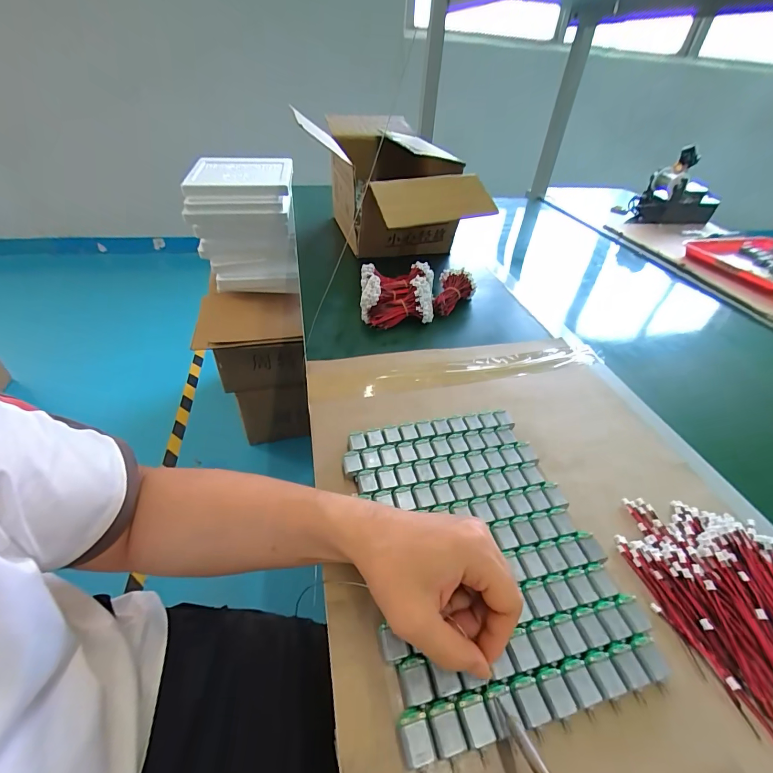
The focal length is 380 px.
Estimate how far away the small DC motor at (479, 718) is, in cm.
24.4
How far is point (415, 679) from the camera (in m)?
0.252
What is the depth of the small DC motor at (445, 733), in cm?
24.1
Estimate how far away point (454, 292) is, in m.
0.635
